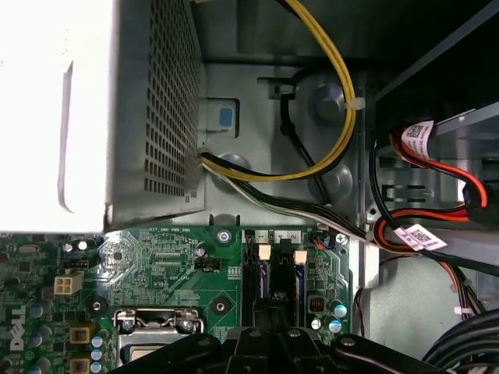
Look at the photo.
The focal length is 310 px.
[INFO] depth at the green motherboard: 0.19 m.
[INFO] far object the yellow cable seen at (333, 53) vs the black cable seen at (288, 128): The black cable.
